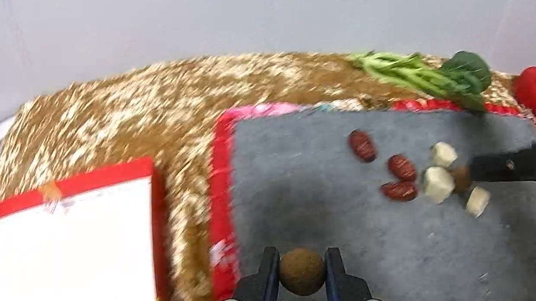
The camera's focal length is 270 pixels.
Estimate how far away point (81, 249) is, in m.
0.159
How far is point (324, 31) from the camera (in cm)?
31.4
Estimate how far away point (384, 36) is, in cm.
32.8
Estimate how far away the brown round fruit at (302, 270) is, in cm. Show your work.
Real size ≈ 2.0 cm
Edges: (302, 247), (302, 296)
Size in pixels = 296 - 247 = 49 px
Depth = focal length × real size / size in pixels = 270 × 2.0 / 49 = 11.0 cm
